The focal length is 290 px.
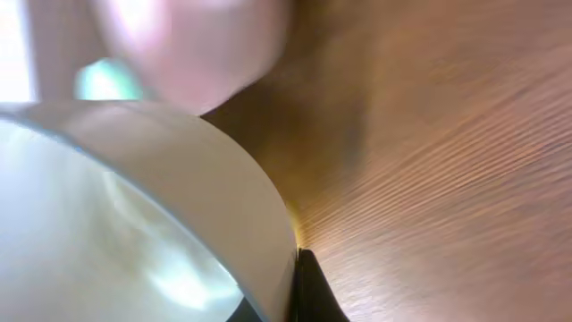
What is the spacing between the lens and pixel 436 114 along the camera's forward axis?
14.3cm

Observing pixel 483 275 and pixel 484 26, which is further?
pixel 483 275

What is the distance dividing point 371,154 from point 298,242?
0.11 meters

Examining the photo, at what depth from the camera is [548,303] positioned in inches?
5.50

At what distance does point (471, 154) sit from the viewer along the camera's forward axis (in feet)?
0.46

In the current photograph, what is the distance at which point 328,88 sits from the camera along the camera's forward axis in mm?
175

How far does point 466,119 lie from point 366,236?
0.318 feet

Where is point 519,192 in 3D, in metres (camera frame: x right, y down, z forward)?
(0.109, 0.015, 0.132)

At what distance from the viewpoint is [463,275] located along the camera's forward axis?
16.1cm

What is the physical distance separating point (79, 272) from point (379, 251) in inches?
6.51

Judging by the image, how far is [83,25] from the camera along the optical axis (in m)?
0.36

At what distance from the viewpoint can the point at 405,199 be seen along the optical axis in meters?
0.17

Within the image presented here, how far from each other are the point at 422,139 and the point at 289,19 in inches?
4.15

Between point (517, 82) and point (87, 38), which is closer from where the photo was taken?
point (517, 82)

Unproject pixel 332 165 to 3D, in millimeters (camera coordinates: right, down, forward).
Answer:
(33, 4, 193)

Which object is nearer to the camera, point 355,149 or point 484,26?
point 484,26

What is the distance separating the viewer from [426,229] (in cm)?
16.6

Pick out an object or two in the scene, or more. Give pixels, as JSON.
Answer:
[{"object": "white bowl", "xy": [133, 215]}]
